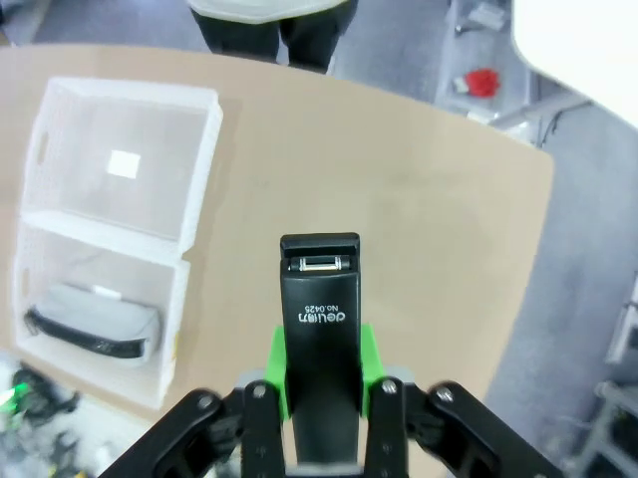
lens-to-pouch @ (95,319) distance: 45.9 centimeters
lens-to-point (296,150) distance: 47.3 centimeters
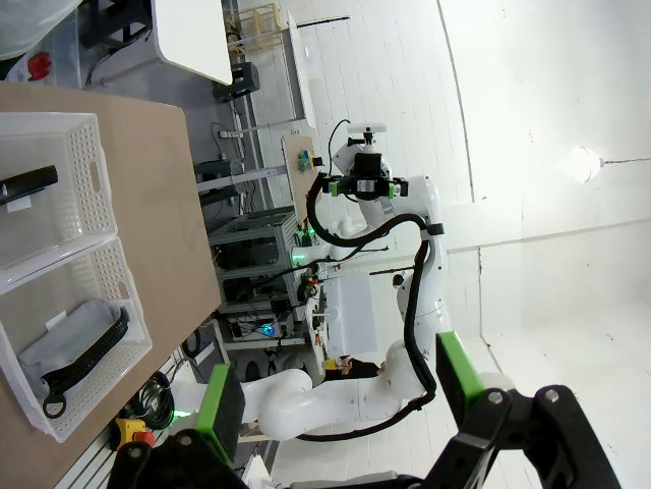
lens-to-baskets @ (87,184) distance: 53.2 centimeters
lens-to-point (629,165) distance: 356.1 centimeters
